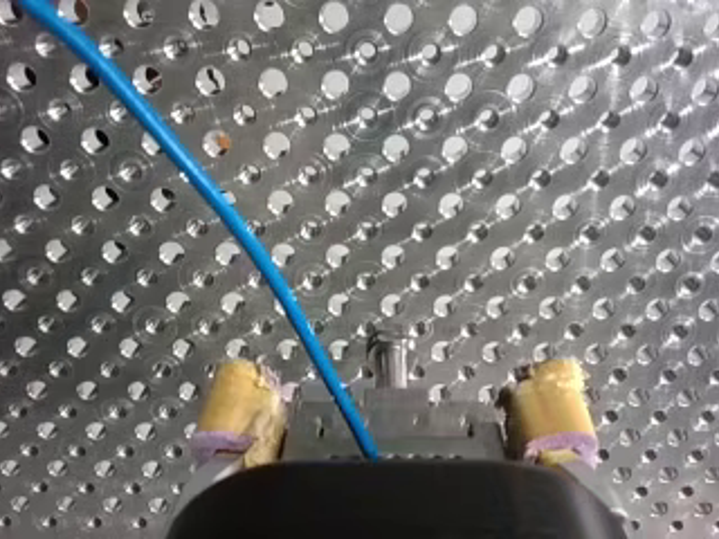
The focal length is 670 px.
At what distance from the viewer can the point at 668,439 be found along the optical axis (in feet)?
0.91

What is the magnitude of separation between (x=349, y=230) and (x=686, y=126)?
11.8 cm

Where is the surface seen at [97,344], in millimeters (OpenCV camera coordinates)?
(-100, 29, 263)

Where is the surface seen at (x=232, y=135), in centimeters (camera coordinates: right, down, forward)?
(-4.2, -4.4, 22.7)

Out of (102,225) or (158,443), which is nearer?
(102,225)

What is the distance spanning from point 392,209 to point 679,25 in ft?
0.35

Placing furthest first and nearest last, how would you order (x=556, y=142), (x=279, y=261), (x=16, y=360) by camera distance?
1. (x=16, y=360)
2. (x=279, y=261)
3. (x=556, y=142)

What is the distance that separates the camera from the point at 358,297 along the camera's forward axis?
25.2 centimetres

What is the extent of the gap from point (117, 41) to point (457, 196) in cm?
11.9

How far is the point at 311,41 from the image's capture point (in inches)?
8.41

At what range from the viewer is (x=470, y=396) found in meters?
0.27

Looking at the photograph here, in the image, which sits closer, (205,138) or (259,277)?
(205,138)

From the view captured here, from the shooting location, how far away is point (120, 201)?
0.24 metres

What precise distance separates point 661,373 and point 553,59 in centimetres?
13.2

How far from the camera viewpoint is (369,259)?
245mm

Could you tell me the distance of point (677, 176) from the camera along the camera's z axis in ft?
0.75

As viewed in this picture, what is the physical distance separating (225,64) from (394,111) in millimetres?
55

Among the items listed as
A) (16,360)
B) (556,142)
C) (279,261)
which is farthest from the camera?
(16,360)

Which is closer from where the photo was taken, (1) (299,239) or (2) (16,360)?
(1) (299,239)

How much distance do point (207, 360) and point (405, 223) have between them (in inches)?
3.74

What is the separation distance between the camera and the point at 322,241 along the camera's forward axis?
0.24 m

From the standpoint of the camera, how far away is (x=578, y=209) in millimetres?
235

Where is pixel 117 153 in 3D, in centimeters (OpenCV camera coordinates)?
(-8.0, -3.8, 23.1)
